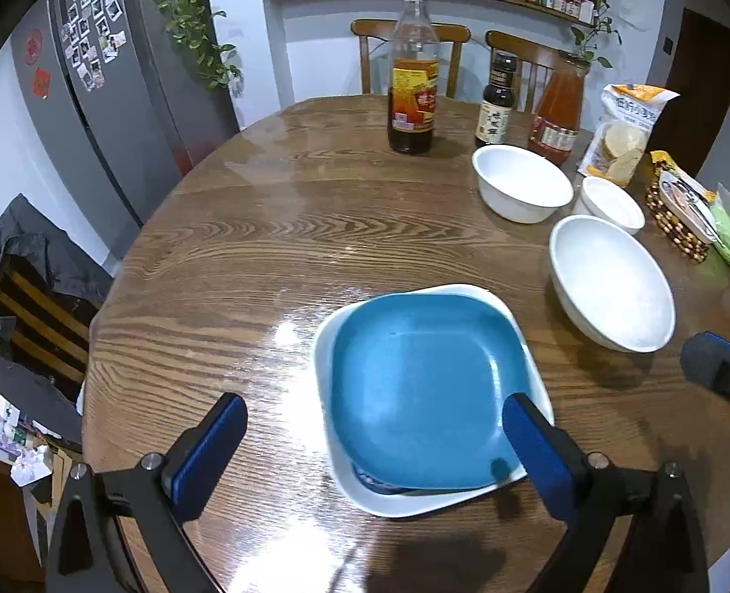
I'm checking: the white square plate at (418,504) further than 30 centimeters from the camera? No
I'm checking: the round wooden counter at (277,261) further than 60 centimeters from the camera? No
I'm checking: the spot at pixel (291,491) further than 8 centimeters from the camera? Yes
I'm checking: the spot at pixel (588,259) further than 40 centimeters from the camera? No
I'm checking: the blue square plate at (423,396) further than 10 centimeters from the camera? Yes
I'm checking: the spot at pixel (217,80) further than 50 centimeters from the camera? Yes
